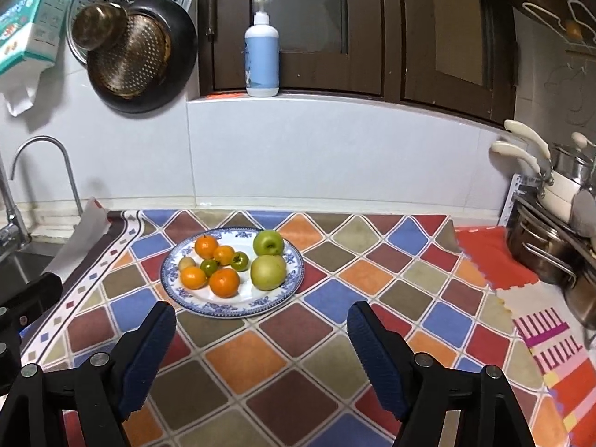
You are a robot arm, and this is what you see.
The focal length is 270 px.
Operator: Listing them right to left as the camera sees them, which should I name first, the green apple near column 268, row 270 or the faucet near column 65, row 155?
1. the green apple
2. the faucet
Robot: 1.
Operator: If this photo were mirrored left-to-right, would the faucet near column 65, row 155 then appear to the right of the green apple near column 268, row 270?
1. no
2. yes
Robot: 2.
